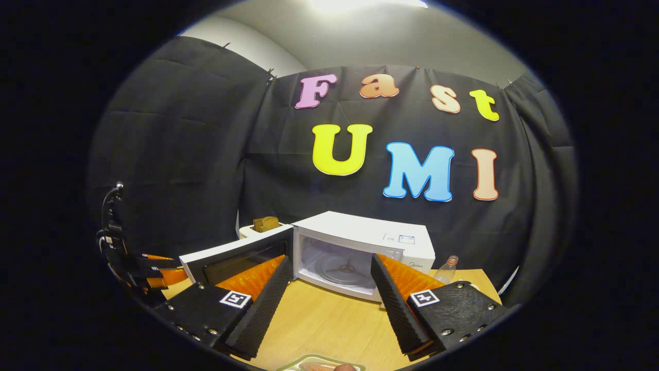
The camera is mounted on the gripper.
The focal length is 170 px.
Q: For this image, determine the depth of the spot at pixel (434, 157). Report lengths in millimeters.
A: around 701 mm
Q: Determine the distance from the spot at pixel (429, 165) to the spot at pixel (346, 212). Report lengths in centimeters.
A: around 51.3 cm
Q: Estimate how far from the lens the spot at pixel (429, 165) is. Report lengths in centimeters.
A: around 70.9 cm
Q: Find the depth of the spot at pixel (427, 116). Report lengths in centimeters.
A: around 72.9 cm
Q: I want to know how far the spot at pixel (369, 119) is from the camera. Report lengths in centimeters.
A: around 85.3 cm
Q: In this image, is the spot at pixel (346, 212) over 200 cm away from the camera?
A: no
